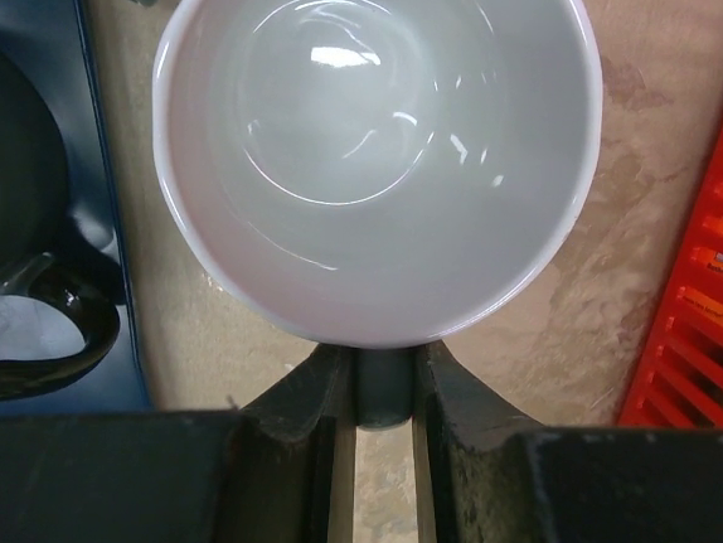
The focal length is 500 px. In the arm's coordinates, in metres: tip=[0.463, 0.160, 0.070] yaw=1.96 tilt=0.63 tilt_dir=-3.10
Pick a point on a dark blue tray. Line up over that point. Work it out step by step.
Dark blue tray: at (29, 3)
Going straight down, the gripper lands at: (385, 329)
Gap right in the picture ≈ -0.094 m
Gap up in the picture ≈ 0.093 m
Picture right, in the arm's axes = (cos(yaw), sin(yaw)) = (cos(1.96), sin(1.96)) = (-0.379, 0.925)
Picture up, in the arm's axes = (-sin(yaw), cos(yaw)) = (-0.925, -0.379)
Move = gap right × picture right + gap up × picture up = -0.094 × (-0.379, 0.925) + 0.093 × (-0.925, -0.379) = (-0.050, -0.122) m
Target = tip + move = (0.463, 0.160) + (-0.050, -0.122) = (0.413, 0.038) m
Distance to move = √((-0.050)² + (-0.122)²) = 0.132 m
Lined up before the move (within 0.02 m)? 0.132 ≥ 0.02, so no
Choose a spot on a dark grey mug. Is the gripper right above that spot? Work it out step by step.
Dark grey mug: at (23, 193)
Going straight down, the gripper lands at: (385, 329)
Gap right in the picture ≈ -0.094 m
Gap up in the picture ≈ 0.042 m
Picture right, in the arm's axes = (cos(yaw), sin(yaw)) = (cos(1.96), sin(1.96)) = (-0.379, 0.925)
Picture up, in the arm's axes = (-sin(yaw), cos(yaw)) = (-0.925, -0.379)
Move = gap right × picture right + gap up × picture up = -0.094 × (-0.379, 0.925) + 0.042 × (-0.925, -0.379) = (-0.003, -0.103) m
Target = tip + move = (0.463, 0.160) + (-0.003, -0.103) = (0.460, 0.057) m
Distance to move = √((-0.003)² + (-0.103)²) = 0.103 m
Lined up (within 0.02 m)? 0.103 ≥ 0.02, so no
